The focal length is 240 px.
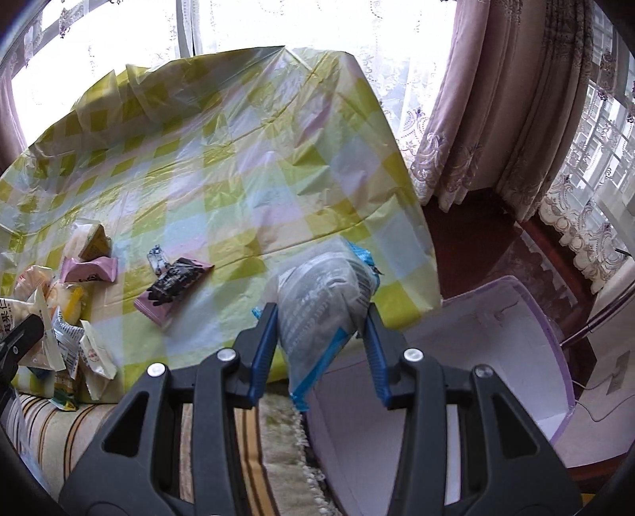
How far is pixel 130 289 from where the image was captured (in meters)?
0.20

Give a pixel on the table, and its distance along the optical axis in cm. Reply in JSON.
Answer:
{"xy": [278, 167], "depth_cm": 32.0}

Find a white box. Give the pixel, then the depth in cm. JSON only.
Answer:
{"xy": [482, 337], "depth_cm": 31.1}

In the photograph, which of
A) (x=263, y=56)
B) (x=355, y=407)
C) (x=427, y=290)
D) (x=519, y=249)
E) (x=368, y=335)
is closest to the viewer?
(x=368, y=335)

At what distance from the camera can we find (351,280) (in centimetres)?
10.3

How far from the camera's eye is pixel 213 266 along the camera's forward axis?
0.743 ft

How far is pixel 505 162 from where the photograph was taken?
43.99 inches

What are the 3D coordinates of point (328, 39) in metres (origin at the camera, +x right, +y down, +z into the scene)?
(0.026, -0.691, 0.591)

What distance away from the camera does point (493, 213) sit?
1.31 meters

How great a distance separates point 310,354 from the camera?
0.329ft

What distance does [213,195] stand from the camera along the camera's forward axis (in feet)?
0.97

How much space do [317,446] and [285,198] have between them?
26.5 cm

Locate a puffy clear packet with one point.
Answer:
[326,302]

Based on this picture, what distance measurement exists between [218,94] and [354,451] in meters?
0.69

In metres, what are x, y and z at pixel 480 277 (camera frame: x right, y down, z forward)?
(0.774, 0.148, 1.000)

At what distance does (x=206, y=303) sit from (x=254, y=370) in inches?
5.91

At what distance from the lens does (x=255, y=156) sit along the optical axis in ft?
1.10

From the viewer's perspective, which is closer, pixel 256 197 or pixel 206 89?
pixel 256 197

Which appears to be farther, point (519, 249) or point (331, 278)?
point (519, 249)

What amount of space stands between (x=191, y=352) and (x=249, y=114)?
0.40 metres
